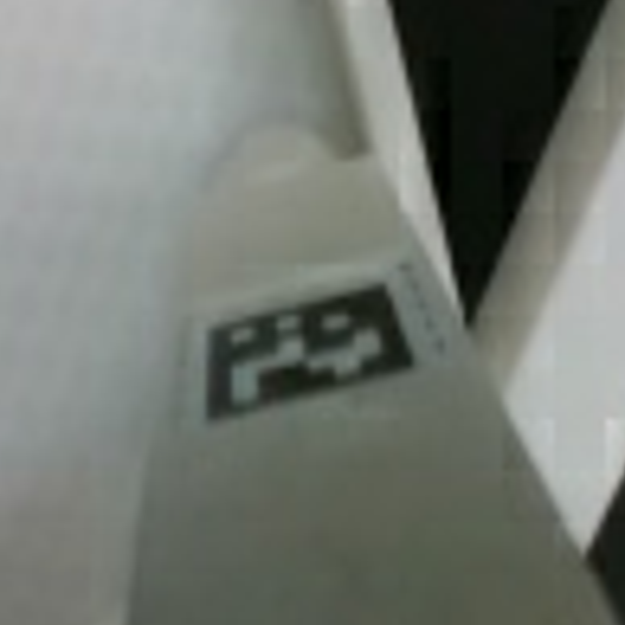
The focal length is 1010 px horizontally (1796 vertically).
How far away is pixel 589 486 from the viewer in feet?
0.534

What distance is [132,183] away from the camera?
0.605ft

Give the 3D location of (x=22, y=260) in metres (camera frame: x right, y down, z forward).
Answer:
(-0.054, -0.005, 0.189)

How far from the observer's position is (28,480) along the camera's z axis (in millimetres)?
197

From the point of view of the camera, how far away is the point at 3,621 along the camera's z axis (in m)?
0.203

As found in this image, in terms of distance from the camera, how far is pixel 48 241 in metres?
0.188

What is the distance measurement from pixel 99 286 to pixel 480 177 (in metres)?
0.070

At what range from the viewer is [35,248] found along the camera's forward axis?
188mm

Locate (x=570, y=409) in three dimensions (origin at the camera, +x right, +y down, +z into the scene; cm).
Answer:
(4.1, 0.9, 16.1)

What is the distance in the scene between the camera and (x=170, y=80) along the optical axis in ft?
0.592

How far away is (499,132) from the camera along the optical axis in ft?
0.587

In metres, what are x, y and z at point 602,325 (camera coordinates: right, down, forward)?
(0.045, 0.001, 0.158)

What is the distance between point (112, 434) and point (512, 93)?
82mm

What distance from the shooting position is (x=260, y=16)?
0.178 metres

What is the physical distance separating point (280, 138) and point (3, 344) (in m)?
0.058
